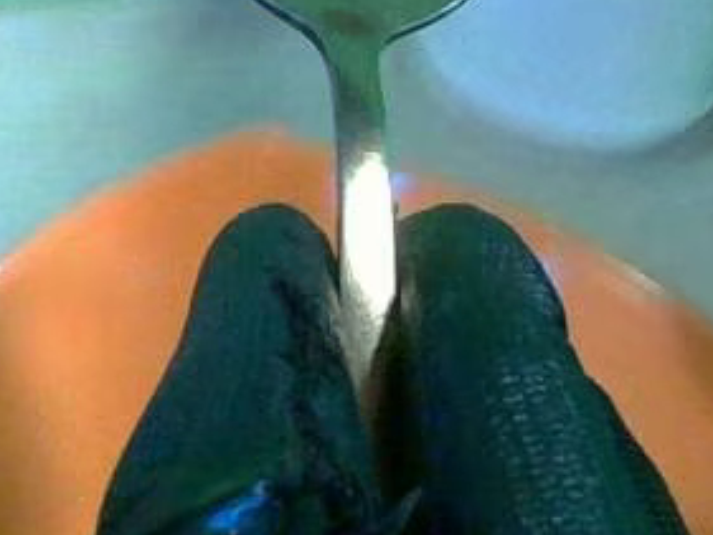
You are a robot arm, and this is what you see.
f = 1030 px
**Question:** camera to the spot at (x=490, y=480) distance pls
Use m. Roughly is fine.
**Answer:** 0.06 m

**Question:** Estimate depth: the spot at (x=625, y=168). Use m. Roughly is fine.
**Answer:** 0.31 m

**Question:** When you look at this picture and think about how far things are from the camera, which would you say is nearer, the spot at (x=574, y=112) or the spot at (x=653, y=335)?
**Answer:** The spot at (x=653, y=335)

**Question:** please estimate depth for the spot at (x=610, y=41)
Use m. Roughly is fine.
**Answer:** 0.28 m

**Question:** Give me the range from the camera to the spot at (x=478, y=247). Use m. Roughly is fine.
**Answer:** 0.08 m

**Question:** Find the real distance, not the image one, between the spot at (x=478, y=247) and the spot at (x=676, y=216). Use m. Roughly is fine.
**Answer:** 0.24 m

